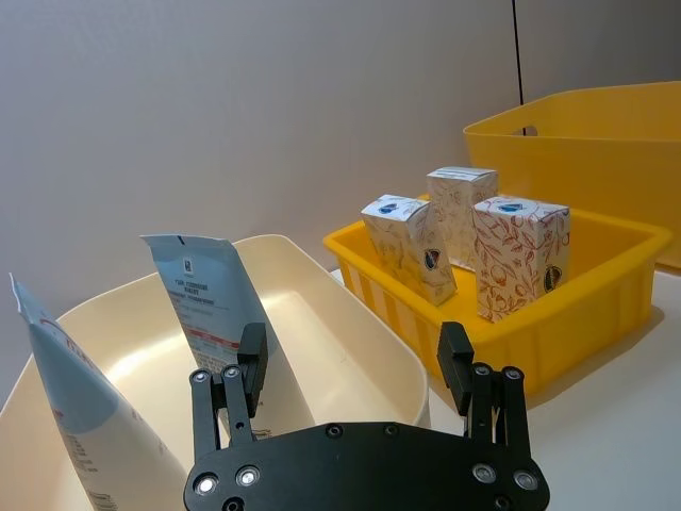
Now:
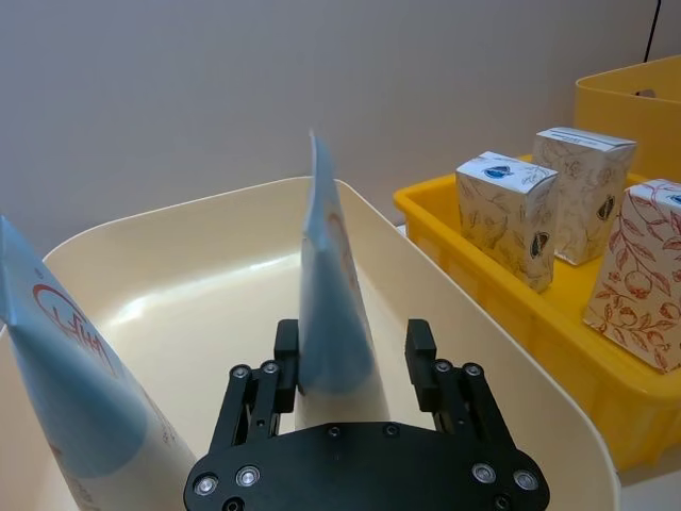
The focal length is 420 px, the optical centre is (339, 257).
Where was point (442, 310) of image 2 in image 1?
[351, 317]
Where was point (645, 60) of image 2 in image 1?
[521, 102]
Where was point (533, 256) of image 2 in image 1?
[429, 268]
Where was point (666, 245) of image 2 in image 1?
[503, 242]
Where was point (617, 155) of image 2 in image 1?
[483, 182]
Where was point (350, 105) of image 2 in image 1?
[281, 176]
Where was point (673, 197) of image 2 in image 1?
[500, 207]
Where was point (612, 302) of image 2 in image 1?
[489, 293]
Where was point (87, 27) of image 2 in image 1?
[67, 150]
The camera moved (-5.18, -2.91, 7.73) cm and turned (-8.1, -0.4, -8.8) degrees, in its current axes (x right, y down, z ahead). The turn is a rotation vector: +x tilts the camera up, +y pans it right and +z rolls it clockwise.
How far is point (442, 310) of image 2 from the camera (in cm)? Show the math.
Same point in image 1: (351, 317)
Lens distortion: small
Without the rotation = (351, 317) rotated by (8.1, 0.4, 8.8) degrees = (349, 259)
Disparity in x = 349 - 442 = -93 px
Pixels from centre = 349 - 339 = 10 px
Depth = (focal length × move right - pixels from centre × move ahead) / disparity = (420 × (-5.18) - 10 × 7.73) / (-93) = (-2175.6 - 77.3) / (-93) = -2252.9 / (-93) = 24.2 cm
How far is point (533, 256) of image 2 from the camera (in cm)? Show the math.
Same point in image 1: (429, 268)
Lens distortion: small
Without the rotation = (429, 268) rotated by (8.1, 0.4, 8.8) degrees = (434, 223)
Disparity in x = 434 - 533 = -99 px
Pixels from centre = 434 - 339 = 95 px
Depth = (focal length × move right - pixels from centre × move ahead) / disparity = (420 × (-5.18) - 95 × 7.73) / (-99) = (-2175.6 - 734.35) / (-99) = -2909.95 / (-99) = 29.4 cm
